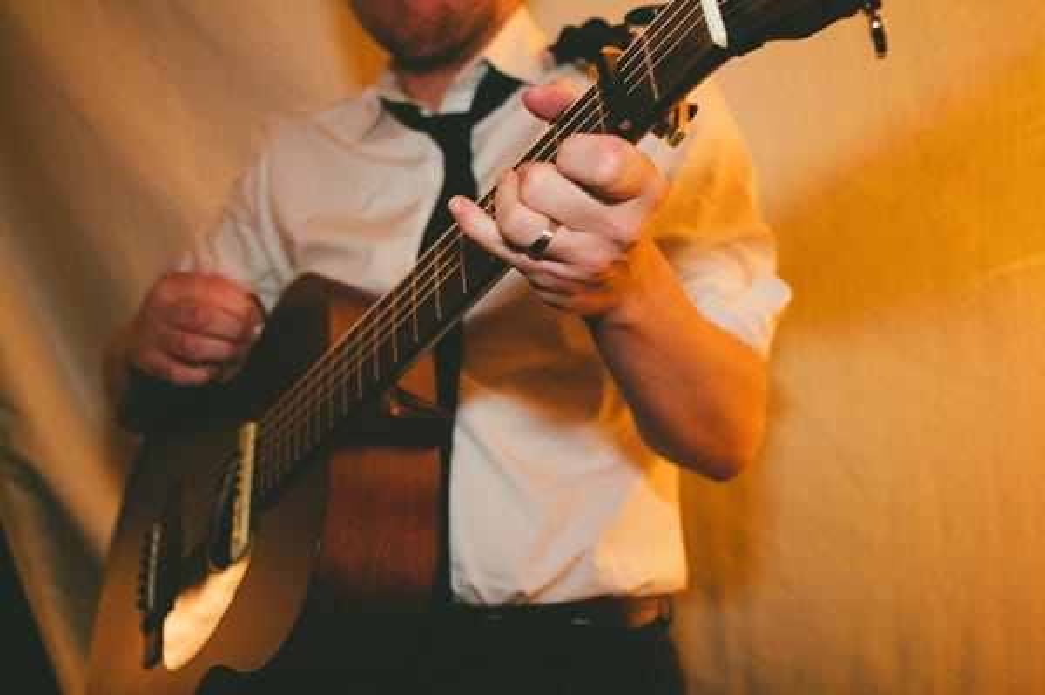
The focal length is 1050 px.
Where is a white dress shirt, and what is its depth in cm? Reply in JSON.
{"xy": [521, 349], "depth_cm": 103.9}
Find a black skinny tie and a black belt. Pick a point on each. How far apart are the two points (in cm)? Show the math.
Black skinny tie: at (451, 187), depth: about 104.9 cm
Black belt: at (566, 614), depth: about 97.2 cm
Gap across the image: about 42.1 cm
Depth gap = 104.9 - 97.2 = 7.7 cm
Distance = sqrt(gap across the image^2 + depth gap^2) = sqrt(42.1^2 + 7.7^2) = 42.8 cm
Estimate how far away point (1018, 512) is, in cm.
116.1
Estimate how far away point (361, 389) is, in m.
0.907
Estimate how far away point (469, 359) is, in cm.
104.8
